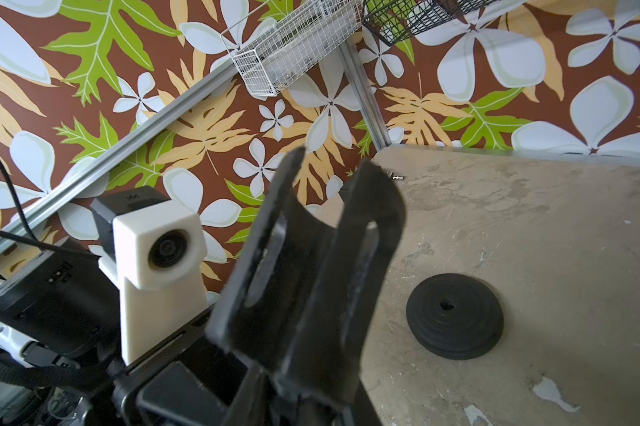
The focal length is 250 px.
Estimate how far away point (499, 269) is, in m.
0.351
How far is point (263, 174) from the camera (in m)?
0.697
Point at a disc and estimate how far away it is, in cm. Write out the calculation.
Position in the image: (453, 311)
Opposite edges: (455, 273), (455, 359)
Size in pixels = 359 - 273 = 86 px
True size ~ 10.7 cm
Depth = focal length * true size / size in pixels = 250 * 10.7 / 86 = 31.1 cm
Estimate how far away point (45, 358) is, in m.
0.205
